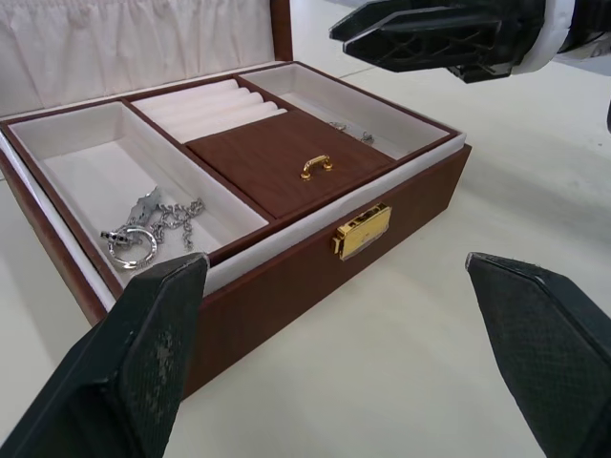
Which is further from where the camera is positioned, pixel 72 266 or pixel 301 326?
pixel 301 326

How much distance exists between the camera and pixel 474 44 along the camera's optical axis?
186mm

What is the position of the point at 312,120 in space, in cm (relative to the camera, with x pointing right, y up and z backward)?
(0.3, 6.5, -23.1)

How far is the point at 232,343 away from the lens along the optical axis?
161mm

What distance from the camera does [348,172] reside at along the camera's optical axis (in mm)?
191

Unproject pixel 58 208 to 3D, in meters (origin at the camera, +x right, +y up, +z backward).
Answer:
(-0.100, 0.007, -0.149)

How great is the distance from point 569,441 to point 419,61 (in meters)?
0.180

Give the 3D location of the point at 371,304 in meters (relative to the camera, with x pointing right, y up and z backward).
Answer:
(0.035, -0.042, -0.205)

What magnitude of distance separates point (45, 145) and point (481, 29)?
240 mm

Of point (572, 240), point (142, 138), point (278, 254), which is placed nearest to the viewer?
point (278, 254)

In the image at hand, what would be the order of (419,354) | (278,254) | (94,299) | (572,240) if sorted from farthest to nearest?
(572,240)
(419,354)
(278,254)
(94,299)

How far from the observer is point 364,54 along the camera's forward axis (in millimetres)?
196

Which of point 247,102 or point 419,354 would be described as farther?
point 247,102

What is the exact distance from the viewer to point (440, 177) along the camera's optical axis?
0.235 m

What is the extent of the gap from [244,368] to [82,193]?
0.122 meters

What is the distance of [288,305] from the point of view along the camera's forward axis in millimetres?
178

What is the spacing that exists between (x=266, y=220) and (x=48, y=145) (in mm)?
151

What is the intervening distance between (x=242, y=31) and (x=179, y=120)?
13.0 cm

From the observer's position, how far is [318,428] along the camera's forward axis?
153mm

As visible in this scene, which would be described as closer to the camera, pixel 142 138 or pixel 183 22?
pixel 142 138

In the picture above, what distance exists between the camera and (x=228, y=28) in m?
0.299

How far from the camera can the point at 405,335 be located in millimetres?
192

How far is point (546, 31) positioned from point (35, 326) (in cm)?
29.1
